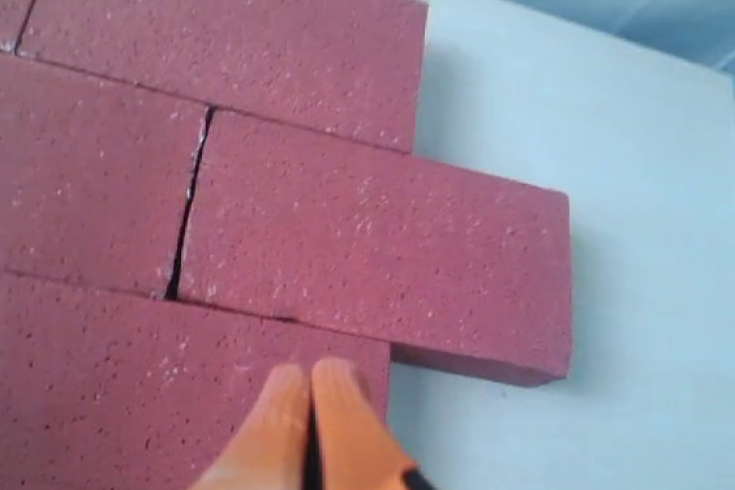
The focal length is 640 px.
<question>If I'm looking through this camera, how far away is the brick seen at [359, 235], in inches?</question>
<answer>14.7 inches.</answer>
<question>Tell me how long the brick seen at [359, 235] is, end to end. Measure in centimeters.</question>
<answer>23.4 centimeters.</answer>
